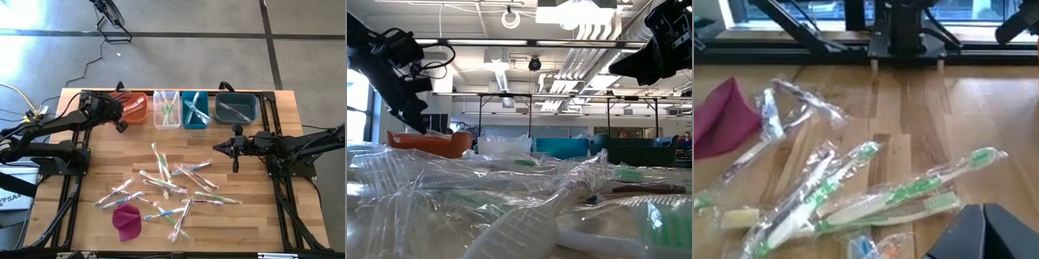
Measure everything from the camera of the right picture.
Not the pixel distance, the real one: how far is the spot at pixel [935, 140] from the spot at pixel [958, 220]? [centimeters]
37.4

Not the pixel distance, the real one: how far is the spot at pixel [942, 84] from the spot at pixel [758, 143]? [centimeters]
27.8

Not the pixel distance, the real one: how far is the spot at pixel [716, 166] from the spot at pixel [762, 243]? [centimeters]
15.3

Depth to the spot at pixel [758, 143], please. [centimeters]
45.1

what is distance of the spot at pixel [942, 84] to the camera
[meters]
0.591

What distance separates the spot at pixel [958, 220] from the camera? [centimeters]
8.9

